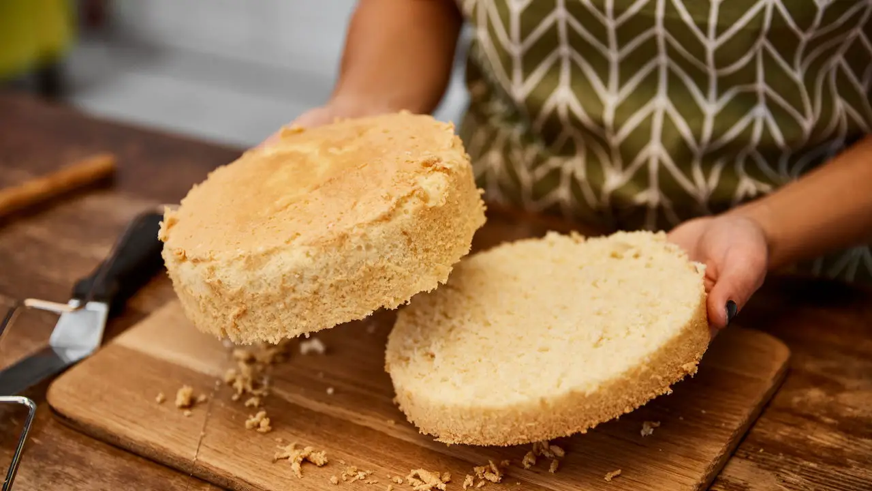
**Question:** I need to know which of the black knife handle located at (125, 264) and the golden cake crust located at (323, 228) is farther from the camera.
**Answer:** The black knife handle.

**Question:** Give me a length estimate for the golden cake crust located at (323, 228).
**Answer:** 17.7 cm.

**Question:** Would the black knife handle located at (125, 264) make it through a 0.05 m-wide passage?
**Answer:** Yes.

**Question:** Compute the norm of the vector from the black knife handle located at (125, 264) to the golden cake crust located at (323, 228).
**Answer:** 24.6 cm.

